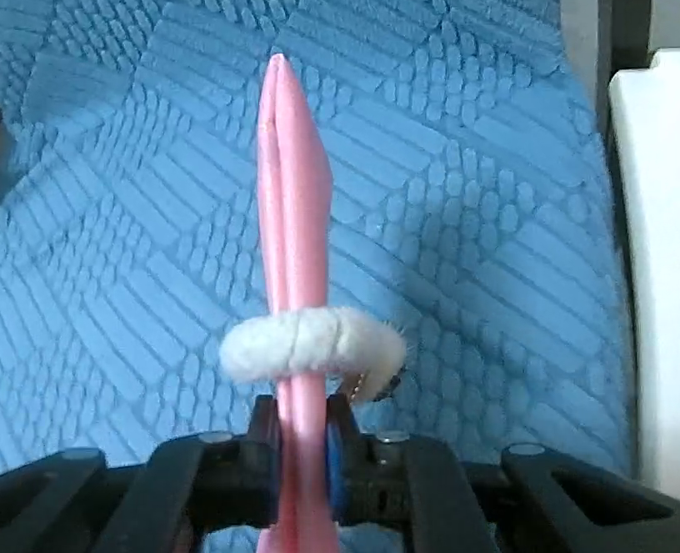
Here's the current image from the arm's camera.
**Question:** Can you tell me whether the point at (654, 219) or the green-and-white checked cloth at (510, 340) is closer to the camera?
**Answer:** no green-and-white checked cloth in this image

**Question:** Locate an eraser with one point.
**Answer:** eraser not visible

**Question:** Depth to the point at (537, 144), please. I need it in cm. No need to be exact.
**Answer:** 26

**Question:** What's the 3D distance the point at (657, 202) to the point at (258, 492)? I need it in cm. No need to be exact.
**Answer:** 21

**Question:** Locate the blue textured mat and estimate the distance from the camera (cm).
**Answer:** (136, 213), 31 centimetres

